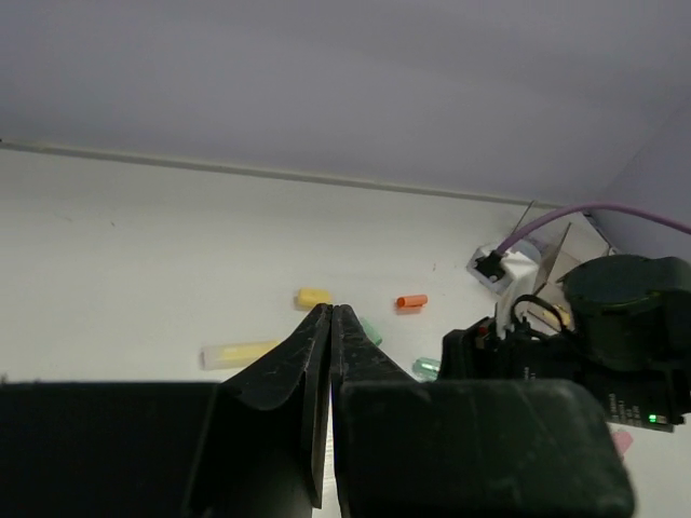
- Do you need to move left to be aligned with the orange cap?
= No
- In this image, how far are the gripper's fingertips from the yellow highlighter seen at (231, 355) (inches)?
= 13.2
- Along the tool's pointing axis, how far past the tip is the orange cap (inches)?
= 9.5
